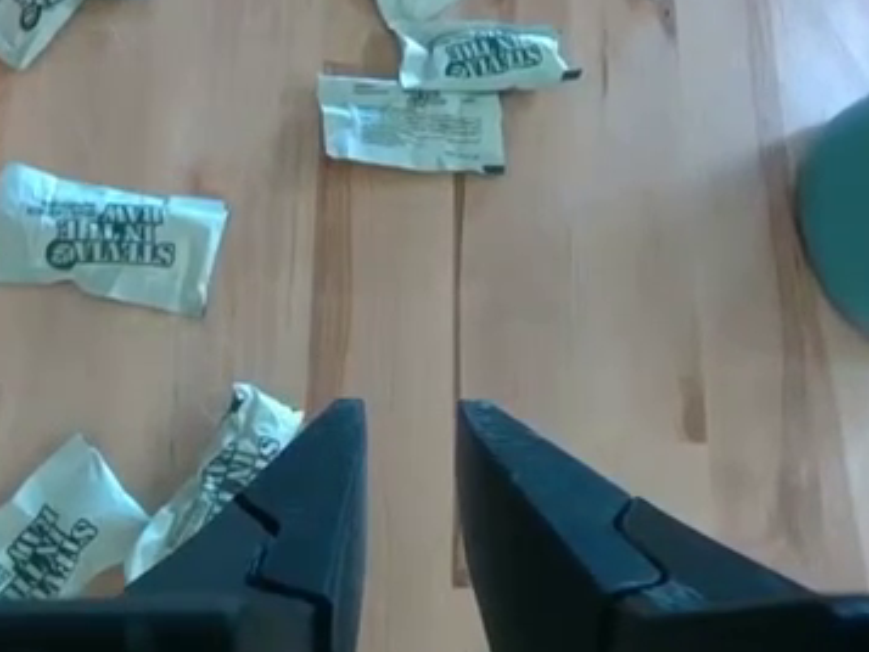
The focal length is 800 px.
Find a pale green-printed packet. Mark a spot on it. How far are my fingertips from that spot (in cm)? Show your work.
Where the fingertips would meet: at (428, 443), depth ≈ 10.9 cm
Pale green-printed packet: at (463, 54), depth ≈ 24.9 cm
Ahead = object depth − fingertip depth = 24.9 − 10.9 = 14.0 cm
Right of the fingertips ≈ 2.5 cm
Down from the fingertips ≈ -9.8 cm
Straight-line distance = √(ahead² + right² + down²) = √(14.0² + 2.5² + (-9.8)²) = 17.3 cm
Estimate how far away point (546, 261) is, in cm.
25.0
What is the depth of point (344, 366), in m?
0.225
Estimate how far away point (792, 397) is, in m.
0.265
